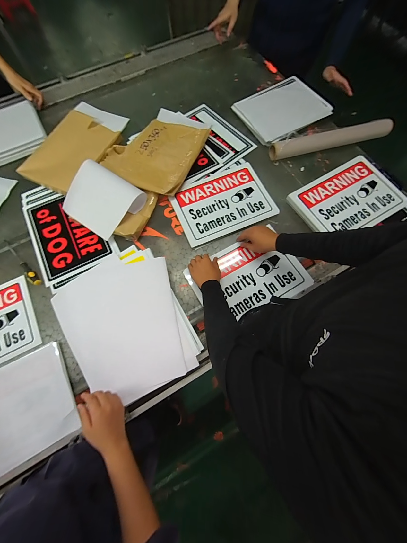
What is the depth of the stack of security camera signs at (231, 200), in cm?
78.4
